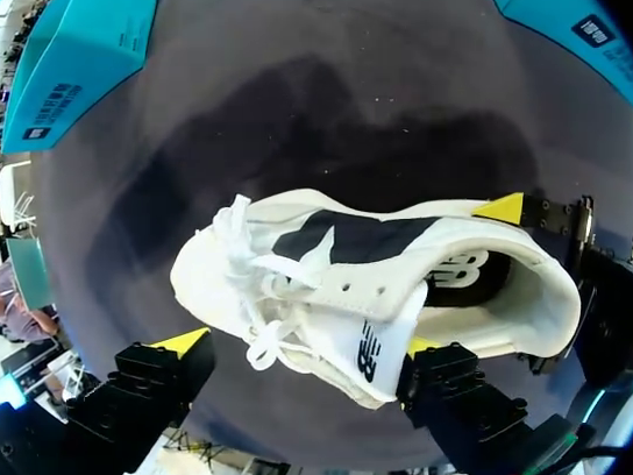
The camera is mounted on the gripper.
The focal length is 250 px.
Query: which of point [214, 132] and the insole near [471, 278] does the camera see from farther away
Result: point [214, 132]
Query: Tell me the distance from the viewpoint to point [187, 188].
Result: about 8 inches
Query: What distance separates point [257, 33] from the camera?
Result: about 6 inches
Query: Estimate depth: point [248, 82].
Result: about 7 inches
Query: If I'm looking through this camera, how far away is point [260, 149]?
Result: about 8 inches
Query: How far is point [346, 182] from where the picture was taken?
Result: about 7 inches
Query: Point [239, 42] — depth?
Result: about 7 inches
